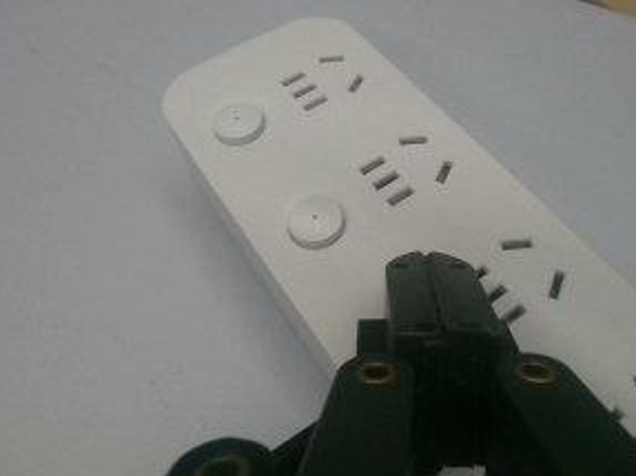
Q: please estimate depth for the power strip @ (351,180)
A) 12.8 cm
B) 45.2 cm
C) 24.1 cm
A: A
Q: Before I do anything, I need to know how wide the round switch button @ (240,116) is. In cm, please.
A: 1.5 cm.
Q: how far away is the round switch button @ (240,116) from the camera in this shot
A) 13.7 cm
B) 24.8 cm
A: A
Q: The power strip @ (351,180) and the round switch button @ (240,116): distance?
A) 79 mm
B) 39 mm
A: B
